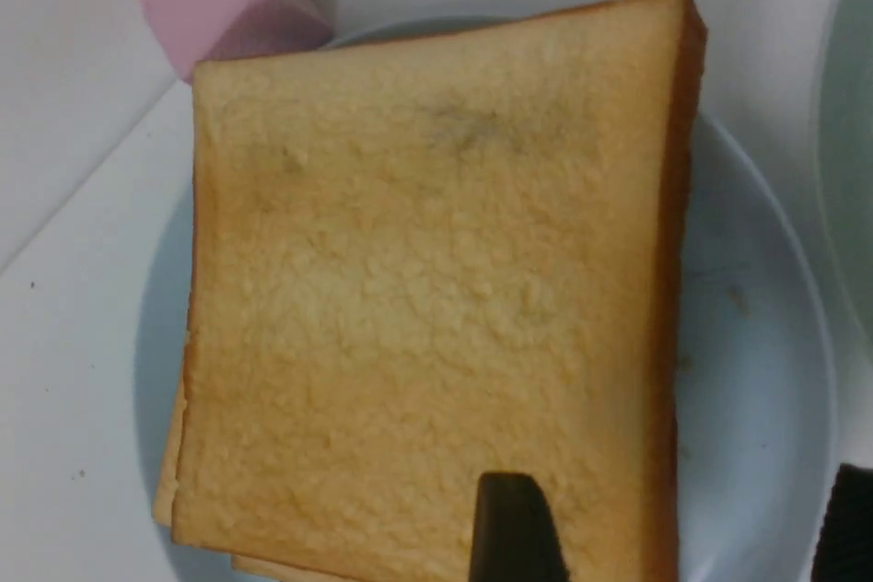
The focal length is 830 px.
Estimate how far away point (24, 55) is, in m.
0.32
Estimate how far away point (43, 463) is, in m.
0.31
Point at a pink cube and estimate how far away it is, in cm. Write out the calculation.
Pixel: (225, 19)
Edge pixels: (154, 34), (332, 34)
Size in the image = 332 − 154 = 178 px
Real size ≈ 5.2 cm
Depth = focal length × real size / size in the image = 830 × 5.2 / 178 = 24.2 cm
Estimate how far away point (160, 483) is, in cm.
22.7
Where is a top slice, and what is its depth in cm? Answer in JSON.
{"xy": [428, 291], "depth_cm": 19.0}
